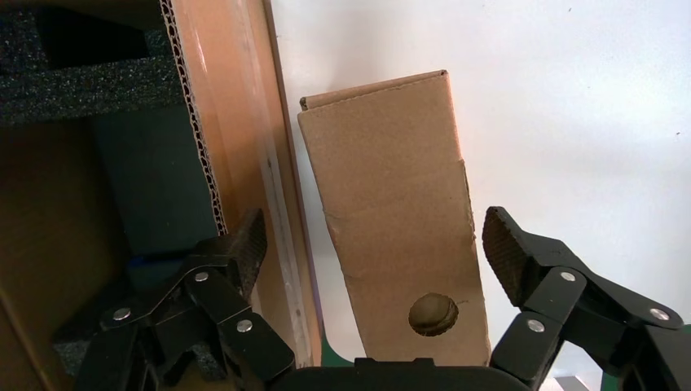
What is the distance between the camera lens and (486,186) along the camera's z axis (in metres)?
0.370

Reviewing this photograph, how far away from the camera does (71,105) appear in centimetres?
28.8

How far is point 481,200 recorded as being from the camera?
37.6 centimetres

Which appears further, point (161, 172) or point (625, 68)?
point (161, 172)

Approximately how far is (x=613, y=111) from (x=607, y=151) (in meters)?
0.041

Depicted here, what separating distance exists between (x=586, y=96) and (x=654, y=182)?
132 millimetres

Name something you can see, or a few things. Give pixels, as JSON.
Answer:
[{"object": "small cardboard box", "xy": [391, 211]}]

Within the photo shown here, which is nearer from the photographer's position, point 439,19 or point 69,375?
point 439,19

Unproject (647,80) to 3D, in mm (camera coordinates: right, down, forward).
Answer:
(282, -112, 329)

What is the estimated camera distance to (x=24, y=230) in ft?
1.221

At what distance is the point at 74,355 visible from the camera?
1.219 ft

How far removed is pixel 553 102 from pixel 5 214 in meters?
0.553

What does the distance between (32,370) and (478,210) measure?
0.497m

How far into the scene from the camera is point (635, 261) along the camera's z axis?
1.339ft

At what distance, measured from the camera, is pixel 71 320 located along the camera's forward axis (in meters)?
0.400

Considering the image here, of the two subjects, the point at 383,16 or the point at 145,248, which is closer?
the point at 383,16

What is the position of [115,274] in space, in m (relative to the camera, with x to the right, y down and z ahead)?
(-0.314, 0.101, 0.477)

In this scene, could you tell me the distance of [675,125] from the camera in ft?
1.143
